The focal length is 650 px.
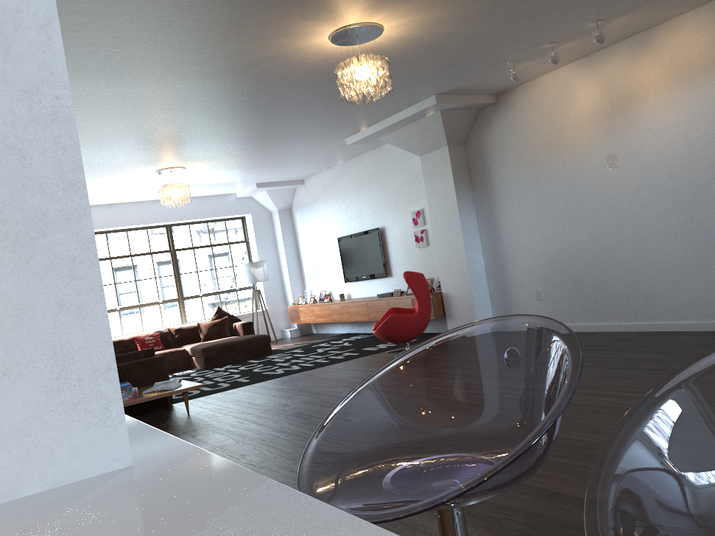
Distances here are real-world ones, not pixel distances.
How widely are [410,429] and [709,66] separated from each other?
6034mm

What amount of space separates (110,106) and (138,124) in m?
0.74

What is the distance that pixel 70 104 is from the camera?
120cm

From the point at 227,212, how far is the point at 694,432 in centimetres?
1236

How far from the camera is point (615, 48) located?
675 centimetres

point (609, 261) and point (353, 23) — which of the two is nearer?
point (353, 23)

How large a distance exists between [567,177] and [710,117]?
5.53 feet

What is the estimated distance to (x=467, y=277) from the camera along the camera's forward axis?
28.3 feet

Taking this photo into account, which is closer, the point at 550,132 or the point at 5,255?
the point at 5,255

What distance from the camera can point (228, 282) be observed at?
12980 millimetres

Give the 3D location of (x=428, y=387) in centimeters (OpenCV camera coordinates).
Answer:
(14, 24, 132)

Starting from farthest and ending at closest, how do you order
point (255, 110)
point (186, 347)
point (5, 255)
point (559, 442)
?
point (186, 347)
point (255, 110)
point (559, 442)
point (5, 255)

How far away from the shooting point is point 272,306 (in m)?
13.1

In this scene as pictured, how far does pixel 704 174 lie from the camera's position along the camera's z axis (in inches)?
243

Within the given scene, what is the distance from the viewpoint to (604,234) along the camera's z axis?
7.16m

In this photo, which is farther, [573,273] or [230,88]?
[573,273]

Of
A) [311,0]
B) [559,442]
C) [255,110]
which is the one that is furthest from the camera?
[255,110]

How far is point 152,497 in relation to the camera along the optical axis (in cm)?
99

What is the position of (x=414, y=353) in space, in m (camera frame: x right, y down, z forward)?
(0.12, 0.18, 1.34)

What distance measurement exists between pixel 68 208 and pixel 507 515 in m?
2.32

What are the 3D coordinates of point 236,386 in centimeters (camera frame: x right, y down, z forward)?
(-142, 139, 768)

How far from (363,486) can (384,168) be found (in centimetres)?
945

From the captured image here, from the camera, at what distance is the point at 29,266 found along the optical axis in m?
1.14
